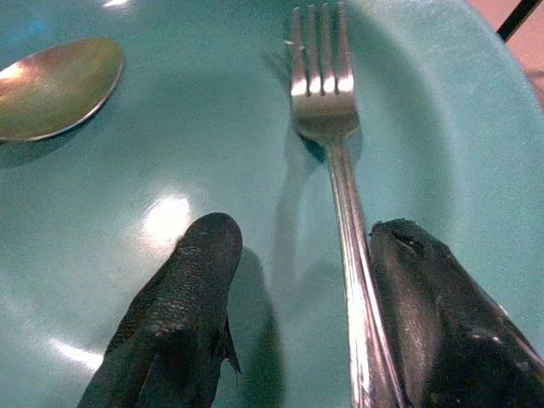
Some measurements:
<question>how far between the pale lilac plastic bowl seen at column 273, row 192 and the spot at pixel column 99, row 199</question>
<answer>no pale lilac plastic bowl visible</answer>
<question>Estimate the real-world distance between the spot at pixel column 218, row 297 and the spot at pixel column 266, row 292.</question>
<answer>0.036 meters</answer>
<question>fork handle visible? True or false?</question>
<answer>true</answer>
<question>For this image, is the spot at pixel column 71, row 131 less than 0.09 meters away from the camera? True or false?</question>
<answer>false</answer>
